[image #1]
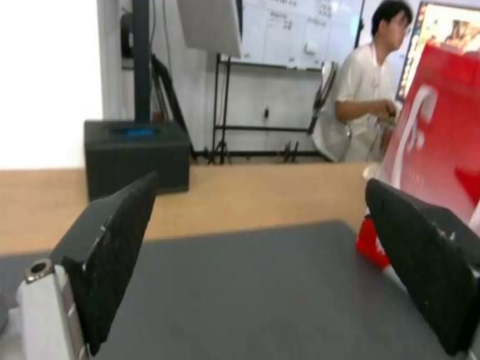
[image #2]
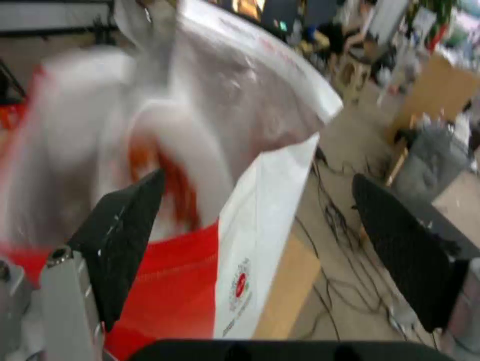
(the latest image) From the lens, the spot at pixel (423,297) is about 0.086 m away.
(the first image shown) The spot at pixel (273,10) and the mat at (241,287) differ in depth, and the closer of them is the mat at (241,287).
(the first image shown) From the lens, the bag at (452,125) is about 0.309 m away.
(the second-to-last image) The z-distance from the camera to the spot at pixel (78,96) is 0.598 m.
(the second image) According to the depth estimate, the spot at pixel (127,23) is 1.809 m from the camera.
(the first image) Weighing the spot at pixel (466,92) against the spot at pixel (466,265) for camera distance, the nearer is the spot at pixel (466,265).
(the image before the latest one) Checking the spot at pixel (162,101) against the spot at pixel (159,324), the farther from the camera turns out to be the spot at pixel (162,101).
